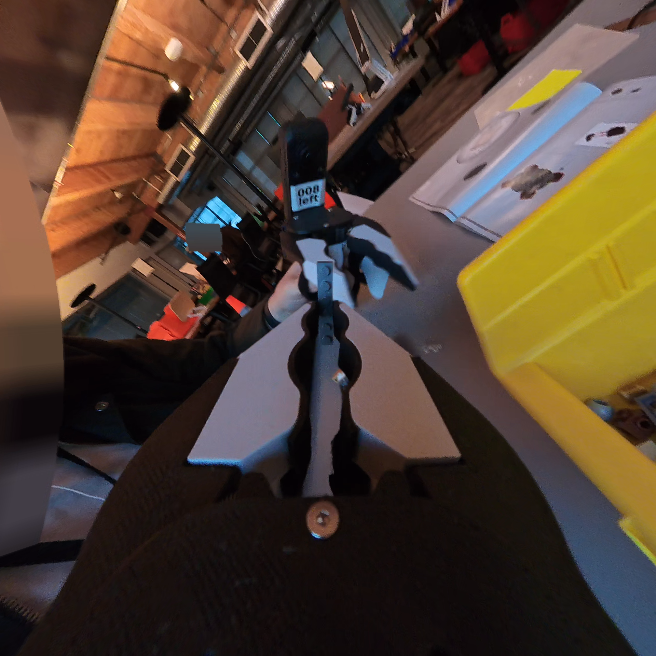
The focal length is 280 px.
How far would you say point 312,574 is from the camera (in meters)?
0.04

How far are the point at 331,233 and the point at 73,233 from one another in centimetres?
658.2

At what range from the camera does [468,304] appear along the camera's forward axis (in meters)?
0.12

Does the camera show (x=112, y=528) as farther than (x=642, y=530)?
No

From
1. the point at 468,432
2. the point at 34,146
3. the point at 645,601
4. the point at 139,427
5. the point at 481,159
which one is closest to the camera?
the point at 468,432

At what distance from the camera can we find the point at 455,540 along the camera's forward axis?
4.7 centimetres

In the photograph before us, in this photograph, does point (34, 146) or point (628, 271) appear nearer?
point (628, 271)

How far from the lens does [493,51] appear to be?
2.29 m

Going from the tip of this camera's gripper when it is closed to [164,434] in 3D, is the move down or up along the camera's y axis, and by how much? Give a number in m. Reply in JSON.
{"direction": "down", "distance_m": 0.040}

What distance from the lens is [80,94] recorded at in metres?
2.28

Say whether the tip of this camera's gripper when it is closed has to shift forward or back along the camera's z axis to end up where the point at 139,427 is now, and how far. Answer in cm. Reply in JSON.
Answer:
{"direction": "forward", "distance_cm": 18.3}

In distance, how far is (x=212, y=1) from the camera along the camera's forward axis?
445.4 cm

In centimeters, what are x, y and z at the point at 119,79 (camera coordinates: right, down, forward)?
(-300.0, -358.0, 395.9)

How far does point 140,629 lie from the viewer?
1.52 inches

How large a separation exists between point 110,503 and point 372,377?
0.07 m

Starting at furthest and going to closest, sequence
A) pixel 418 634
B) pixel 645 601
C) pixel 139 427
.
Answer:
pixel 139 427, pixel 645 601, pixel 418 634

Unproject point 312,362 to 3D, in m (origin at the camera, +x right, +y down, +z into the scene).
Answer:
(-0.022, 0.049, 0.386)

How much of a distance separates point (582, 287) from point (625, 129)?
0.24m

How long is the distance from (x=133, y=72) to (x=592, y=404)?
6.28 metres

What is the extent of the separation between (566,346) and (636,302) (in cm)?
2.9

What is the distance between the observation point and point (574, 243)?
10.2cm

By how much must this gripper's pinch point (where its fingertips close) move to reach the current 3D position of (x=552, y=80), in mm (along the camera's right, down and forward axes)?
(304, -321, 218)

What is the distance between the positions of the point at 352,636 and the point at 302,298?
29.2cm

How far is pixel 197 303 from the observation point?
340.1 centimetres

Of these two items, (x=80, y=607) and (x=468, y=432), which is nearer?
(x=80, y=607)

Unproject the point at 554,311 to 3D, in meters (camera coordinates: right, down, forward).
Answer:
(0.093, -0.007, 0.113)

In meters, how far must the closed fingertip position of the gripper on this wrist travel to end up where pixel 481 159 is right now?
0.38
